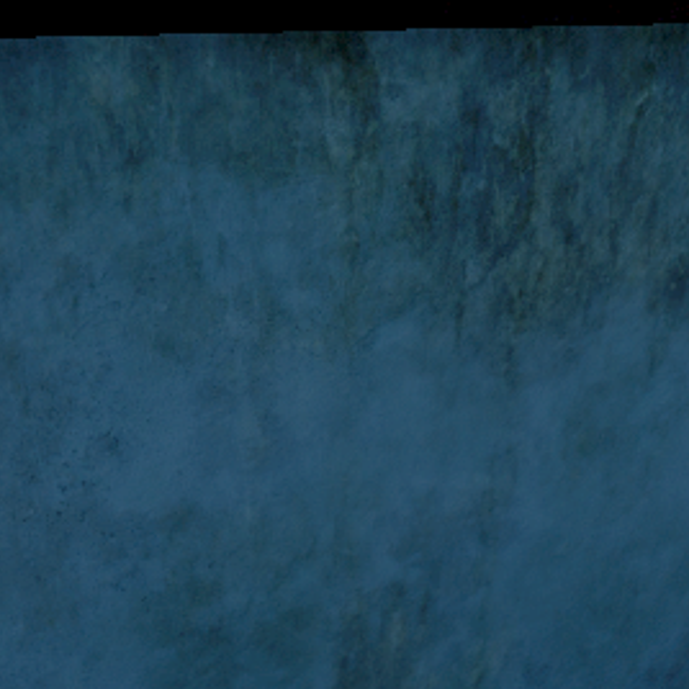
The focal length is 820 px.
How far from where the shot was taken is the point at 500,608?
257cm

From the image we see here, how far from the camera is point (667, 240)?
7.65ft

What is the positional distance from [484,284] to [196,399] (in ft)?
2.56

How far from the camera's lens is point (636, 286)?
92.2 inches

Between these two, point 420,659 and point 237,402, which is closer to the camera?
point 237,402

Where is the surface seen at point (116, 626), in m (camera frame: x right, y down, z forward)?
(-0.57, 0.71, 1.97)

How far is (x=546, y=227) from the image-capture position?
214cm

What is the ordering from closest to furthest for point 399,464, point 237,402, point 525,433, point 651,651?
point 237,402 → point 399,464 → point 525,433 → point 651,651

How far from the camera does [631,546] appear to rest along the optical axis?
2.74m

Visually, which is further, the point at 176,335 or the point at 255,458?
the point at 255,458

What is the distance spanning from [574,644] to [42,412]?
2.01 metres

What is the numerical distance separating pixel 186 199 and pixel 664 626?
238 centimetres

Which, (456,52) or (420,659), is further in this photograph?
(420,659)

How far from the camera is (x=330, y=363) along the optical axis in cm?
199

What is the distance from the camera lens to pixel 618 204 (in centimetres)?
221

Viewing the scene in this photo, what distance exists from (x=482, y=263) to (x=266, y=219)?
1.93ft

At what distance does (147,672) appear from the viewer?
6.75ft

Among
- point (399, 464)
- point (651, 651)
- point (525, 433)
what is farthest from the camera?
point (651, 651)

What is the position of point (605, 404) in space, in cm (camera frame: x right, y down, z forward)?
(76, 19, 245)

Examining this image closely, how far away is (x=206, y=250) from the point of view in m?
1.76

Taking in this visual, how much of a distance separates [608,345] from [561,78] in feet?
2.48

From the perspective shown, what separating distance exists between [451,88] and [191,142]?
1.97 feet

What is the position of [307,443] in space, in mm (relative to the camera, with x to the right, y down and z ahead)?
(-96, 252, 2035)
